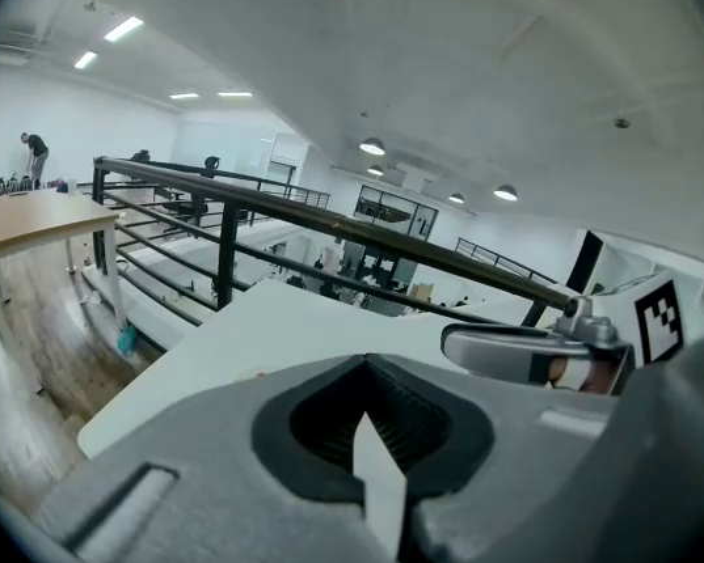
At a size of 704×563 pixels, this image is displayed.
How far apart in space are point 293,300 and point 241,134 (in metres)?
6.551

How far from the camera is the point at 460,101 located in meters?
2.612

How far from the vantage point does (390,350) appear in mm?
504

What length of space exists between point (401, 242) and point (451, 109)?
4.520 meters

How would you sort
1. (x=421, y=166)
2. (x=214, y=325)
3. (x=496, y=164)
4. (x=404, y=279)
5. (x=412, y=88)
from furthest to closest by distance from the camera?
(x=404, y=279) → (x=421, y=166) → (x=496, y=164) → (x=412, y=88) → (x=214, y=325)

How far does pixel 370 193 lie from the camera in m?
7.724

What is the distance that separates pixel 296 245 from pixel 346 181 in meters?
3.468

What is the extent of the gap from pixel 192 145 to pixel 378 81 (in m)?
5.829

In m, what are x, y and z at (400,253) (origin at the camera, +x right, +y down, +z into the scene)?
(0.162, -0.093, 0.645)

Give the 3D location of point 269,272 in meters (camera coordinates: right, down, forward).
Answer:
(-2.208, -0.205, 5.132)

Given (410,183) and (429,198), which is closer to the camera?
(410,183)

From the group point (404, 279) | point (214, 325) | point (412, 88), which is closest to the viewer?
point (214, 325)

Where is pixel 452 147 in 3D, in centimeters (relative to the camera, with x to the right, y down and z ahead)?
(272.8, -362.3, 428.2)

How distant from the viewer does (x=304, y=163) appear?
494.2 cm

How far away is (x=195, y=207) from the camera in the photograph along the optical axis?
211.8 centimetres

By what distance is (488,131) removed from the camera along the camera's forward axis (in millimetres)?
3106

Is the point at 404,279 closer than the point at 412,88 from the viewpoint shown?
No

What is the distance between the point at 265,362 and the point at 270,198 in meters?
0.541

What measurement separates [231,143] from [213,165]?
3.854 metres

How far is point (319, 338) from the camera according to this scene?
1.550 feet

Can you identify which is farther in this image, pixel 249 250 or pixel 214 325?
pixel 249 250

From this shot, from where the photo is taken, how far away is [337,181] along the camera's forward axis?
7511 mm

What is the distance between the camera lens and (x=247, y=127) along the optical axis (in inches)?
173.29
